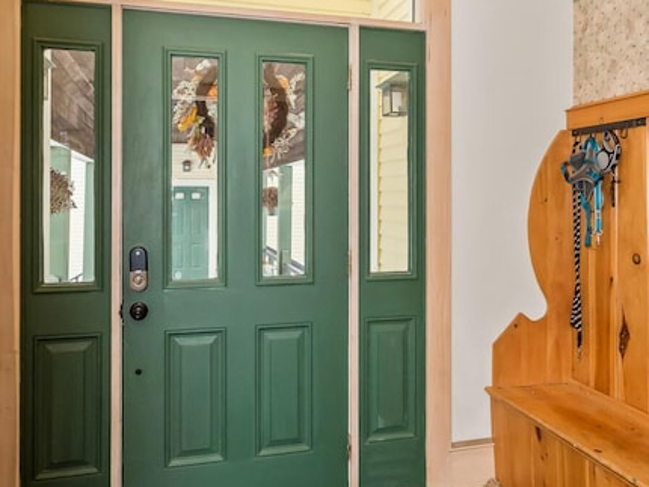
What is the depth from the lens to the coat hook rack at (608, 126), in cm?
276.4
